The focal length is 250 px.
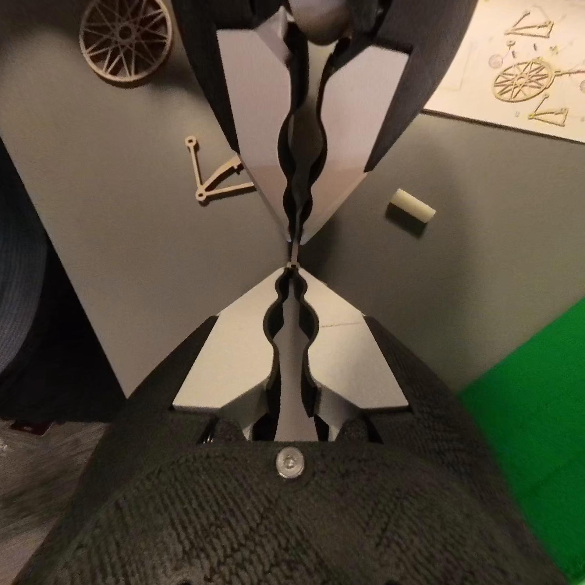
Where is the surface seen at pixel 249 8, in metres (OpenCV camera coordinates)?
(-0.013, -0.088, 0.076)

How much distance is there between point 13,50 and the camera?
17.7 cm

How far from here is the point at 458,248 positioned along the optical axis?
0.536 ft

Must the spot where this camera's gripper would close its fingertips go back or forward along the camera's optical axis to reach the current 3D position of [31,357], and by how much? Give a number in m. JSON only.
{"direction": "forward", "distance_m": 0.122}

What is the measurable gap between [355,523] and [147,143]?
0.742ft

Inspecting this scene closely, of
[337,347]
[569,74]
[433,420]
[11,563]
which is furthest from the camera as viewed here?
[11,563]

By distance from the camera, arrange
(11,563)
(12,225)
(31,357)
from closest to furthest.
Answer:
1. (12,225)
2. (31,357)
3. (11,563)

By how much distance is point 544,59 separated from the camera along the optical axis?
15.8 centimetres

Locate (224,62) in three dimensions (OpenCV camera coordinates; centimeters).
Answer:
(-2.4, -8.2, 8.8)

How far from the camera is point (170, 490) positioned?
4.6 centimetres

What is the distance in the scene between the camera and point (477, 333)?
0.16m

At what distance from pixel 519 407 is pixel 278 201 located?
0.16 m

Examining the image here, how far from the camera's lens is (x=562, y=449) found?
9.2 cm

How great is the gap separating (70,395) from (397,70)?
0.41m

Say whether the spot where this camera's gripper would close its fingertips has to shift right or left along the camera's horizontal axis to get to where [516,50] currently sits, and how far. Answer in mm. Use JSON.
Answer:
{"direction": "right", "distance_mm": 146}

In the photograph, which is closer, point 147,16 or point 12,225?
point 147,16

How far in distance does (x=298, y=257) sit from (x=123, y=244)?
0.12 meters

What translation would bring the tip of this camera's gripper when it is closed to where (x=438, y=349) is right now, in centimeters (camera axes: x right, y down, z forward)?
(9.8, 5.2, 1.1)

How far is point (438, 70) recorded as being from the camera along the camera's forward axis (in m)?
0.08

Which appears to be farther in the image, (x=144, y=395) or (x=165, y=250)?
(x=165, y=250)

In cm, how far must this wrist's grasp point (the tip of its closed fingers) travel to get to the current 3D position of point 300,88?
8.8

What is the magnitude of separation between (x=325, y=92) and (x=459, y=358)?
170 mm

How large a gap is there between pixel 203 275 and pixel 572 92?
269mm

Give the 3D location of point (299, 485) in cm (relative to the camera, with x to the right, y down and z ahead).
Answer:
(0.1, 3.7, 4.7)

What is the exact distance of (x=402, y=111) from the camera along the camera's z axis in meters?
0.09

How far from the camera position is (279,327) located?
0.365 ft

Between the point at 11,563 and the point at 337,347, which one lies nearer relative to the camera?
the point at 337,347
